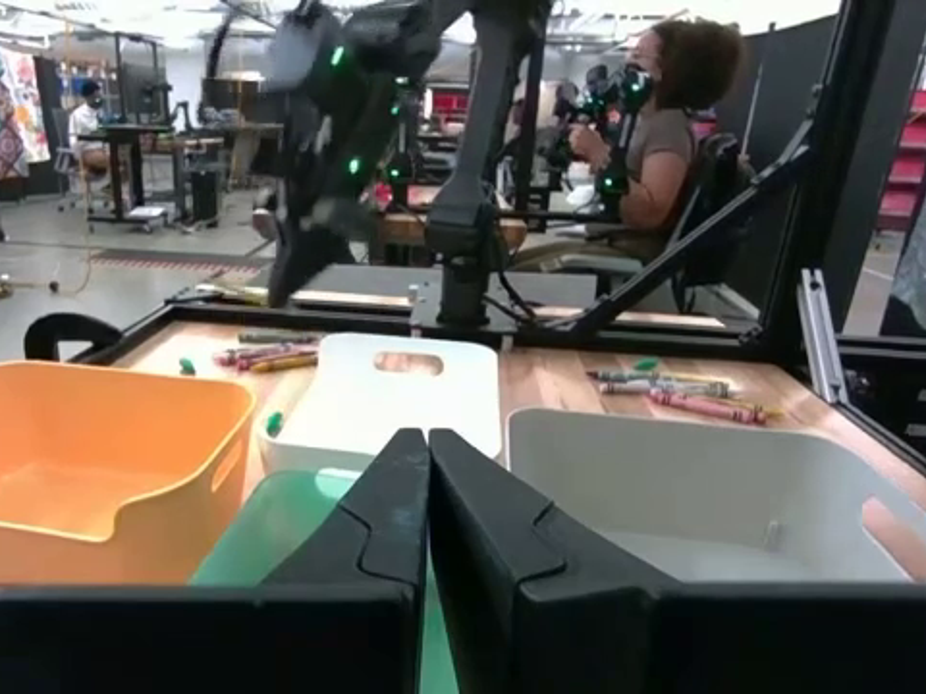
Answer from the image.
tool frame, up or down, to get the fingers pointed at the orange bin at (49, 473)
Down.
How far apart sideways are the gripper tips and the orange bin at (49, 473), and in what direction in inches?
Left: 9.6 inches.
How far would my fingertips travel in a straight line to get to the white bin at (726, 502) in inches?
14.4 inches.
